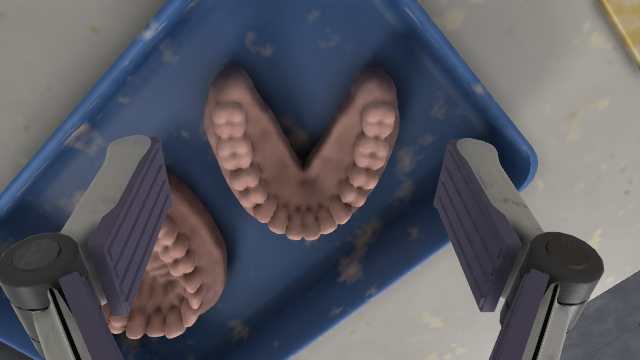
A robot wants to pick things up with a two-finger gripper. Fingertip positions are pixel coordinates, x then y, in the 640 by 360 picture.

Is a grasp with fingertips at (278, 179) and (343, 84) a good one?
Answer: No

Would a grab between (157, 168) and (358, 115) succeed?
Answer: No

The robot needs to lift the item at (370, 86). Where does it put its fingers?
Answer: [[207, 178], [418, 107]]

